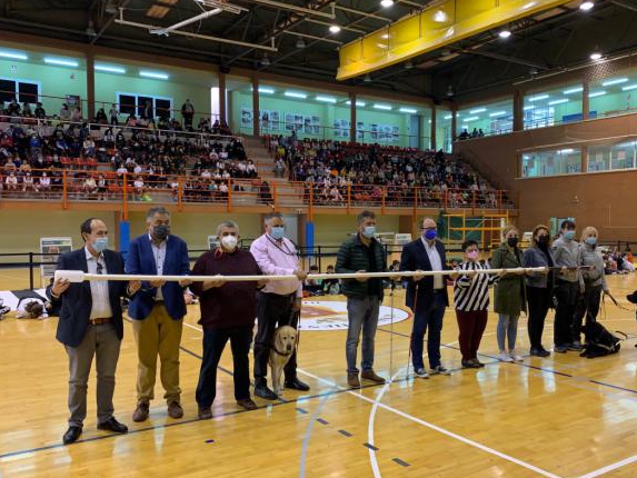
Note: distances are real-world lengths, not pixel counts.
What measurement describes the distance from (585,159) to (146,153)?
21.3m

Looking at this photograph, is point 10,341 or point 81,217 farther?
point 81,217

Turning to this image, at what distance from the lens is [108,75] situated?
95.1 ft

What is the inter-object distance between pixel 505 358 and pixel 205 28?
2419cm

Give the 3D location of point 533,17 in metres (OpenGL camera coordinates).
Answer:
(9.94, 10.25, -25.24)

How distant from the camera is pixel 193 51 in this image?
27.7m

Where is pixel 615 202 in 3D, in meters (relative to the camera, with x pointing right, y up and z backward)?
(14.43, 1.76, -25.99)

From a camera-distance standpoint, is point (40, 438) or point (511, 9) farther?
point (511, 9)

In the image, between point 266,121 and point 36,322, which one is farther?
point 266,121

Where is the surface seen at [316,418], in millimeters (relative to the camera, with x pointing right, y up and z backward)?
(-19, -1638, -4928)

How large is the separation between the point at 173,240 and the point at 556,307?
538 cm

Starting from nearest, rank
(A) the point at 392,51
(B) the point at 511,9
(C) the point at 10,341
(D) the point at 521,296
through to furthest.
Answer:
(D) the point at 521,296 → (C) the point at 10,341 → (B) the point at 511,9 → (A) the point at 392,51

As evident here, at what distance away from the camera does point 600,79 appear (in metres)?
26.7

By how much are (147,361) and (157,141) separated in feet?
69.3

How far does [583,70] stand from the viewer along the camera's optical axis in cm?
2755

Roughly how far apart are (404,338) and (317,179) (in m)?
18.3

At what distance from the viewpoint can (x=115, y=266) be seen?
4.61 meters

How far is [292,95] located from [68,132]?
13.8 m

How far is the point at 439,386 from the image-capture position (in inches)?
234

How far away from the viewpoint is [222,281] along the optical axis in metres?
4.93

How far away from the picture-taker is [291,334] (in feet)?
17.8

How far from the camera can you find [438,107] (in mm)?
36121

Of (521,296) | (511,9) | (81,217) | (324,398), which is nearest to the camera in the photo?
(324,398)
